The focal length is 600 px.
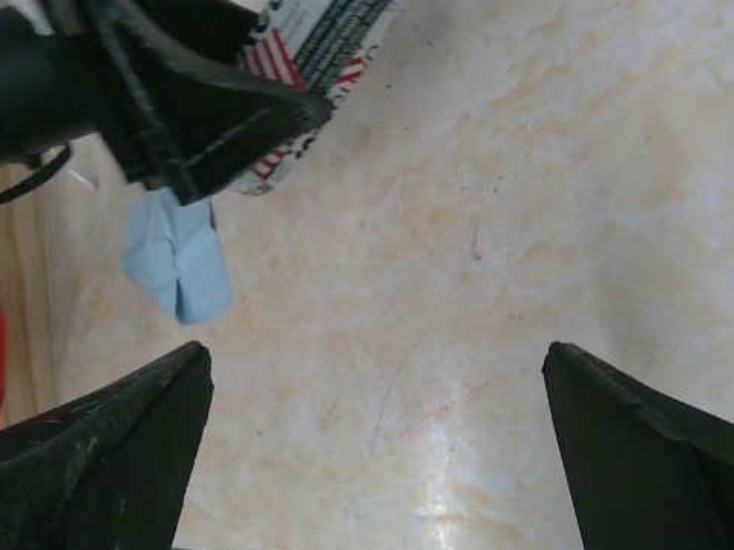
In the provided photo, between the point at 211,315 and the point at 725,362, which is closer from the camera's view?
the point at 725,362

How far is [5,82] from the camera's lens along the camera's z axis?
0.762 feet

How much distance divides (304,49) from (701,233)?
0.695 ft

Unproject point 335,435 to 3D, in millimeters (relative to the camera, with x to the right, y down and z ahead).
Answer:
(-21, 107, 398)

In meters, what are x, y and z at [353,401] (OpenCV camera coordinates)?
(-0.009, 0.083, 0.392)

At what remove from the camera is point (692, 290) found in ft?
0.92

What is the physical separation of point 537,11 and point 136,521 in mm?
334

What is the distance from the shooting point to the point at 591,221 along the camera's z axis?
310 mm

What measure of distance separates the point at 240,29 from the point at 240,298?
210 mm

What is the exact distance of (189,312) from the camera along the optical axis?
0.49 metres

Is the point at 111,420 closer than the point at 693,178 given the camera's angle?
Yes

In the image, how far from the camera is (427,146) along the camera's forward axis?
37.4 cm

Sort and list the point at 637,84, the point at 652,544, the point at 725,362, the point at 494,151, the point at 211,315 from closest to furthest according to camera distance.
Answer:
the point at 652,544 → the point at 725,362 → the point at 637,84 → the point at 494,151 → the point at 211,315

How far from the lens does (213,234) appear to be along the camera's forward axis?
0.48 metres

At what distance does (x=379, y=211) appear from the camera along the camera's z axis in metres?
0.39

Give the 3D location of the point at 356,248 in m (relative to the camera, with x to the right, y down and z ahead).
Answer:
(-0.007, -0.018, 0.400)

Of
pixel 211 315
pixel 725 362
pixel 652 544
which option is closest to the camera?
pixel 652 544

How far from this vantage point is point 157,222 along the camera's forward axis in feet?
1.71

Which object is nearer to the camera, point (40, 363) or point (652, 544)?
point (652, 544)

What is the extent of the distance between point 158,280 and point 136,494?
43.2 centimetres

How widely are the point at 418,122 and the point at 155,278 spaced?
273mm

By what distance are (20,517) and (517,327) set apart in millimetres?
287

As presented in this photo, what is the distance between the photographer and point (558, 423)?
0.14 meters
